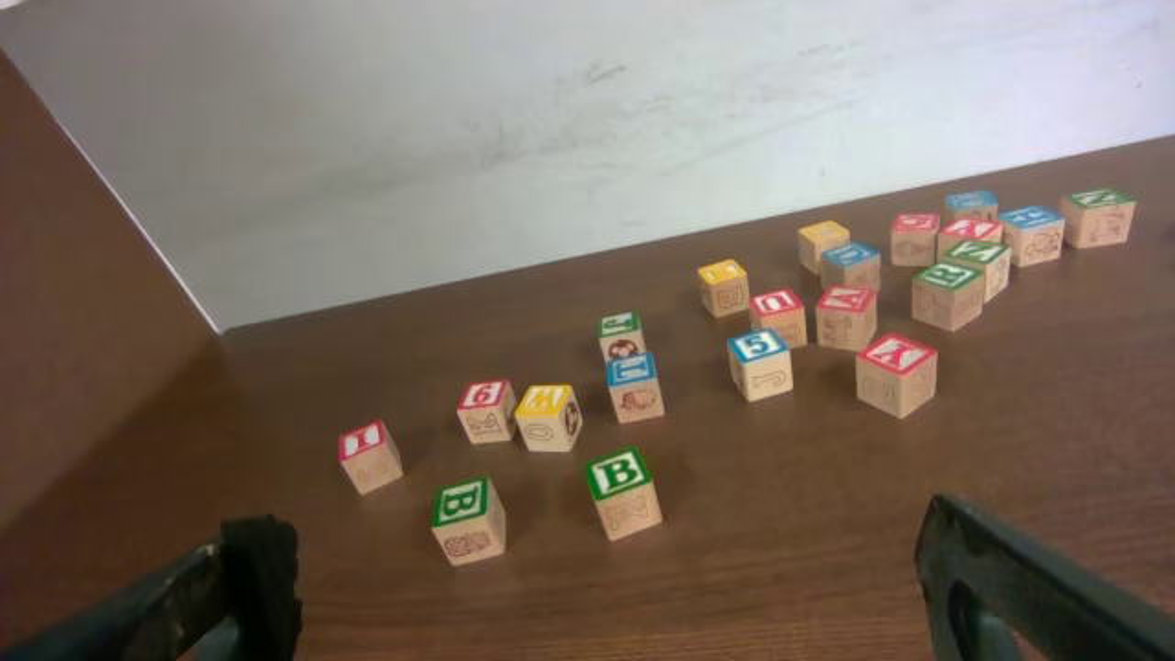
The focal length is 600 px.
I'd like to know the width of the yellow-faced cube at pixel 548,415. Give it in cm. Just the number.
4.2
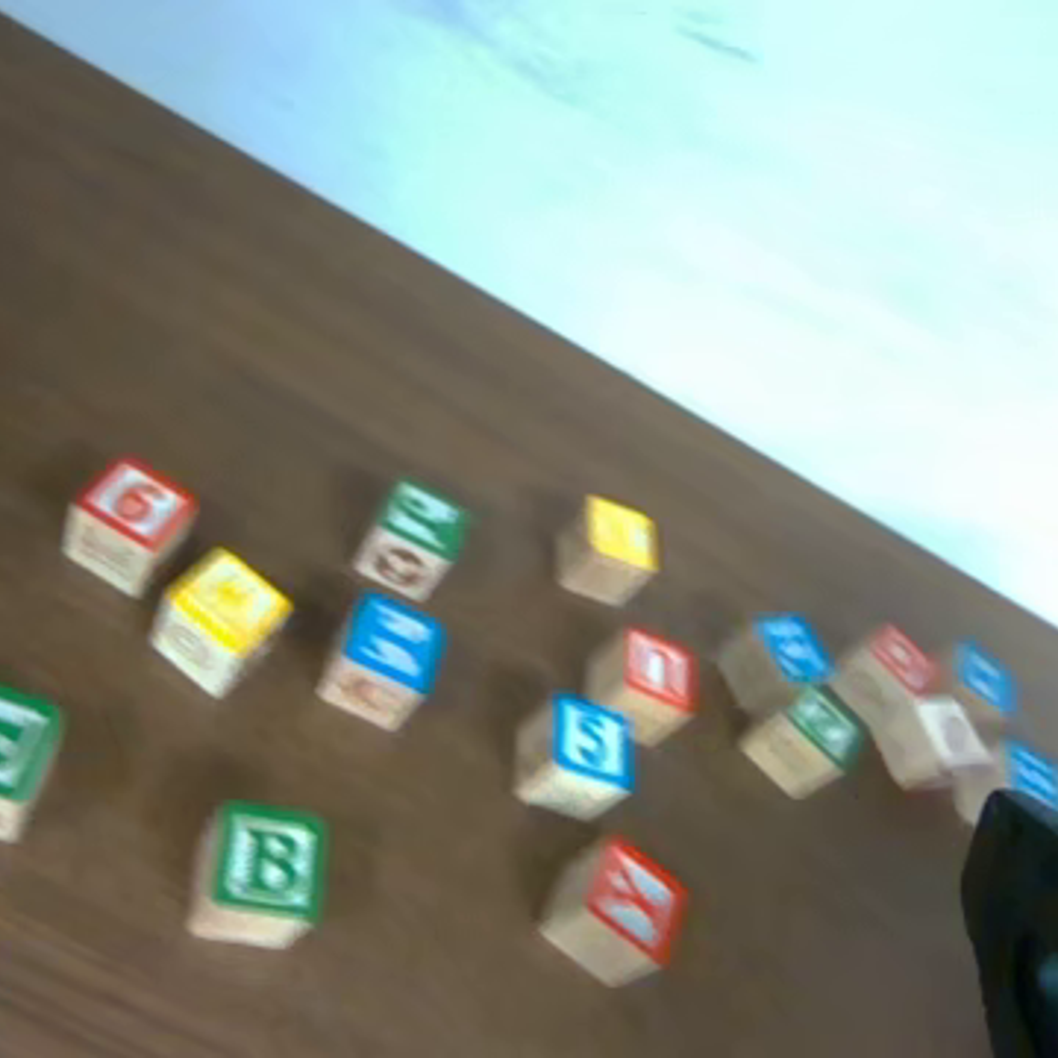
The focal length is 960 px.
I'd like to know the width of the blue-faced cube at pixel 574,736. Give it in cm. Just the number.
4.2
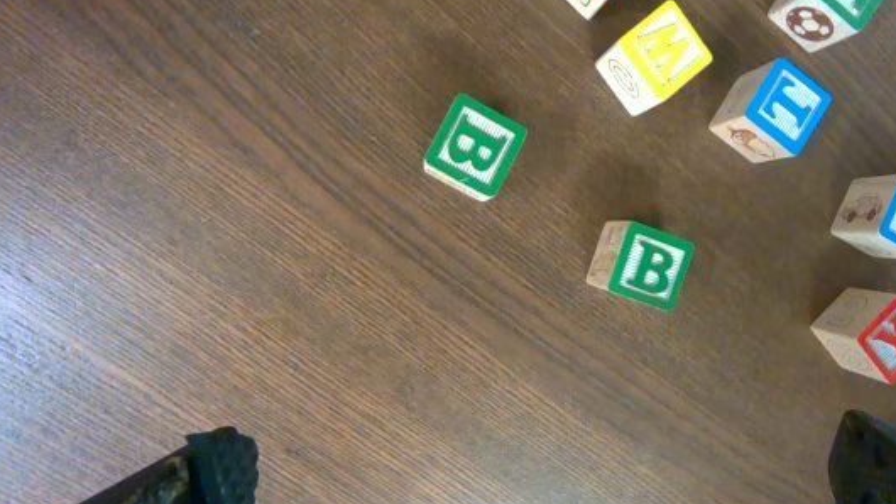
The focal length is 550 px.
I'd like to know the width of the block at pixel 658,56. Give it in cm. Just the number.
2.8
